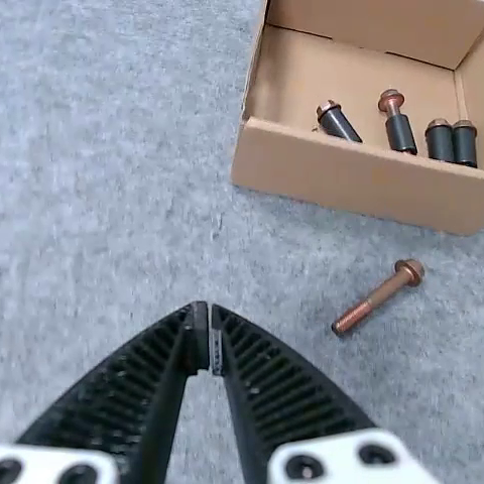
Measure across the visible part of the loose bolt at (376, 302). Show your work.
Real size ≈ 6.2 cm
Edges: (348, 330), (419, 262)
Apparent size = √((419 - 348)² + (330 - 262)²) = 98 px
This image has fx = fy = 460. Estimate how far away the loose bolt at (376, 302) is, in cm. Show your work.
Depth = focal length × real size / apparent size = 460 × 6.2 / 98 = 29.1 cm
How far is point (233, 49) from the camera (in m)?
0.358
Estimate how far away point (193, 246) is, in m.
0.285
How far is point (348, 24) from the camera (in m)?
0.360
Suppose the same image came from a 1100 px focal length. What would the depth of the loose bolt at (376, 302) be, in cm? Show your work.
Depth = focal length × real size / apparent size = 1100 × 6.2 / 98 = 69.6 cm
